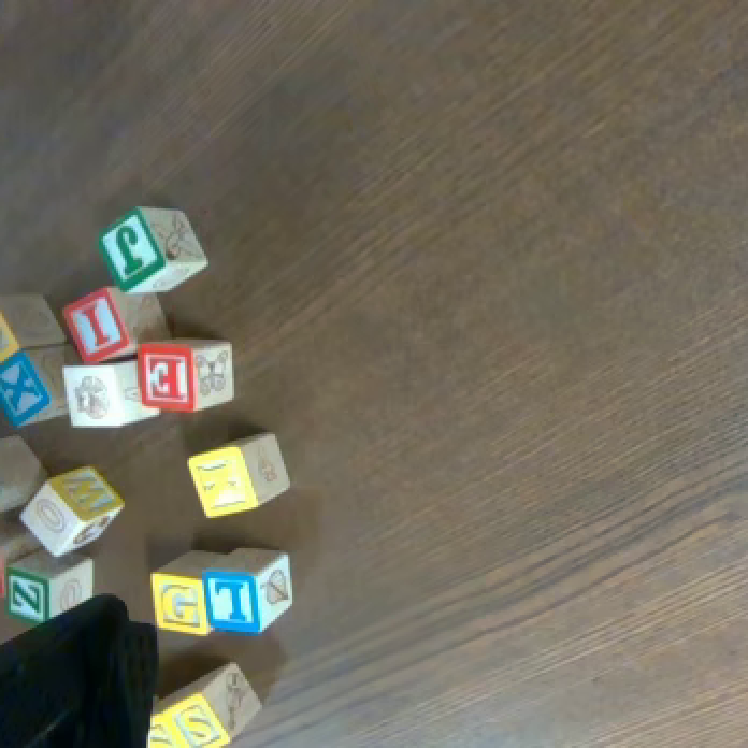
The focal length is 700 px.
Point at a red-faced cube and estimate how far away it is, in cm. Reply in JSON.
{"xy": [188, 364], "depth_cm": 32.1}
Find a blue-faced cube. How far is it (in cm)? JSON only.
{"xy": [250, 592], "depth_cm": 33.4}
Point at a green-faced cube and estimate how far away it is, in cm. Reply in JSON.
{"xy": [153, 254], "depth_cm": 31.5}
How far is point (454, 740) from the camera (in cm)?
35.3
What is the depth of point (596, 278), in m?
0.296
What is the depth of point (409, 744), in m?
0.361
